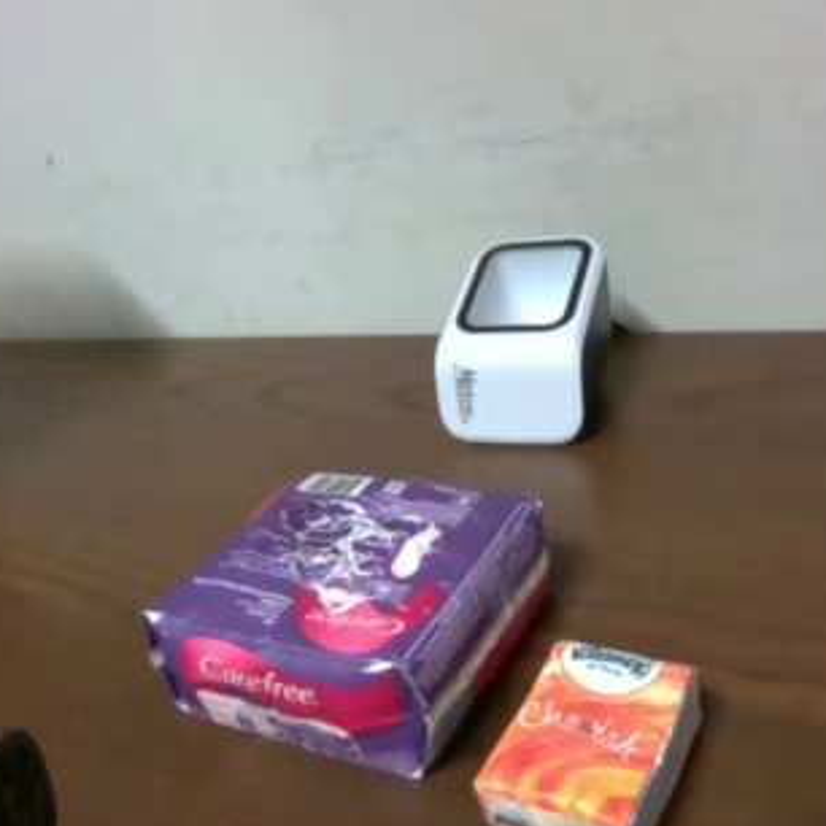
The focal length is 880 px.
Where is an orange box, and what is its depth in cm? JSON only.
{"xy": [576, 778], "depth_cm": 27.0}
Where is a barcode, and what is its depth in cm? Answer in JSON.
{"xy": [325, 481], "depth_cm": 39.8}
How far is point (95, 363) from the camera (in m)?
0.780
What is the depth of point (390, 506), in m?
0.369
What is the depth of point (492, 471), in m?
0.496
